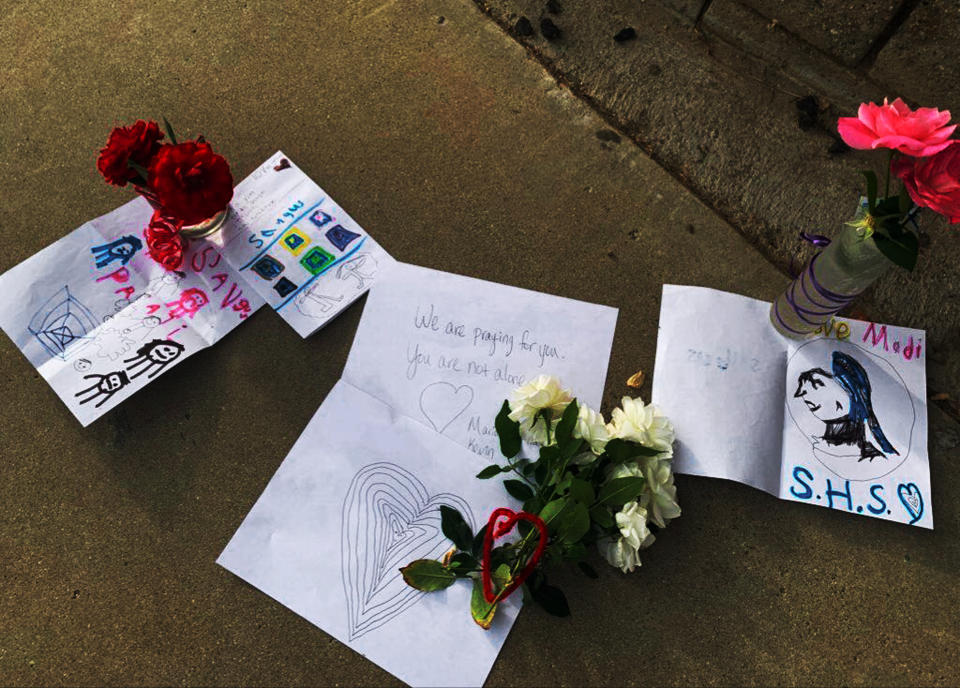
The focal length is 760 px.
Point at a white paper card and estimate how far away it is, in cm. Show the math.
Pixel: (473, 349)
Edge pixels: (351, 349), (609, 349)
Span in pixels = 609 − 351 = 258 px
True span ≈ 25.4 cm
Depth = focal length × true span ÷ span in pixels = 760 × 25.4 ÷ 258 = 74.8 cm
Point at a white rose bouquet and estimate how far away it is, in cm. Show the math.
Pixel: (559, 499)
Edge pixels: (427, 591), (659, 413)
Span in pixels = √((659 − 427)² + (591 − 413)²) = 292 px
True span ≈ 25.3 cm
Depth = focal length × true span ÷ span in pixels = 760 × 25.3 ÷ 292 = 65.8 cm
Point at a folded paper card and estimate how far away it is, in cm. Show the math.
Pixel: (797, 405)
Edge pixels: (657, 345), (927, 461)
Span in pixels = √((927 − 657)² + (461 − 345)²) = 294 px
True span ≈ 27.7 cm
Depth = focal length × true span ÷ span in pixels = 760 × 27.7 ÷ 294 = 71.6 cm
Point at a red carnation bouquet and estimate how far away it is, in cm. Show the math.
Pixel: (169, 185)
Edge pixels: (125, 127), (207, 233)
Span in pixels = √((207 − 125)² + (233 − 127)²) = 134 px
True span ≈ 12.1 cm
Depth = focal length × true span ÷ span in pixels = 760 × 12.1 ÷ 134 = 68.6 cm
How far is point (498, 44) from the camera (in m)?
0.86
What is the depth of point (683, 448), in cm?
70.6
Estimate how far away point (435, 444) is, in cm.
72.5
